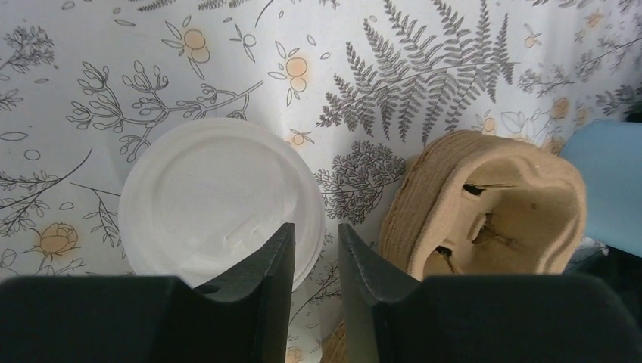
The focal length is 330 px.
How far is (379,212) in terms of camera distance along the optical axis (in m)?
0.24

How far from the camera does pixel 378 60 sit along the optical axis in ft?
0.69

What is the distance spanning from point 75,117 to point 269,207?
0.11 m

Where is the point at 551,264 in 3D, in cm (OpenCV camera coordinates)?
(13.4, 4.7, 18.9)

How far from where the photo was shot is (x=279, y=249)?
0.11 metres

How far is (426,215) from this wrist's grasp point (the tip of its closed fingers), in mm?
56

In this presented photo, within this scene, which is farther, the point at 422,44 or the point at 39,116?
the point at 422,44

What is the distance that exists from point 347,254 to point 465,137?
10.9cm

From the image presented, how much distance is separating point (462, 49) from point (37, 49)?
247 mm

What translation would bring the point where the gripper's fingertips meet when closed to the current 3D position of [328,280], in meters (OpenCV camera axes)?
(0.007, 0.052, 0.091)

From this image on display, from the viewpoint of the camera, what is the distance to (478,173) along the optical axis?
0.19 metres

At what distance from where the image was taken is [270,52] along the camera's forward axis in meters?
0.19

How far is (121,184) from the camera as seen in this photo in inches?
7.16

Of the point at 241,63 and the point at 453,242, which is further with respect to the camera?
the point at 453,242

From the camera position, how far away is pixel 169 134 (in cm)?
17.6

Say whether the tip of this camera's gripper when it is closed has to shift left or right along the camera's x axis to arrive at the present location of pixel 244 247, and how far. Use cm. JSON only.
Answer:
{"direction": "left", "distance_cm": 4.4}

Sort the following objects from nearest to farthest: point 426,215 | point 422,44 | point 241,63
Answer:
point 426,215
point 241,63
point 422,44

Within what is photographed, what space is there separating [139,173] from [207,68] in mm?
69

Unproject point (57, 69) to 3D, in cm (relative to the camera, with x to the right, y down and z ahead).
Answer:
(-13.2, -5.8, 16.0)

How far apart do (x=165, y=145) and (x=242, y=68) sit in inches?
2.40

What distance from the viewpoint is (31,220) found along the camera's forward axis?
6.80 inches

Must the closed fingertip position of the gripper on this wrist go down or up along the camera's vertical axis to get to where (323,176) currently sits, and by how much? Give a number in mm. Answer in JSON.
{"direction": "up", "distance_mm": 24}

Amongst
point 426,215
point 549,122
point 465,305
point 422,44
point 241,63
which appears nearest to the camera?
point 465,305

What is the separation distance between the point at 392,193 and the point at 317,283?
0.09m

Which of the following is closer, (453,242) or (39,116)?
(39,116)

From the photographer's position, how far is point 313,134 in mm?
209

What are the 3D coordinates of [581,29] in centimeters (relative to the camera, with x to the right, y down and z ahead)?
(20.4, -12.2, 25.3)
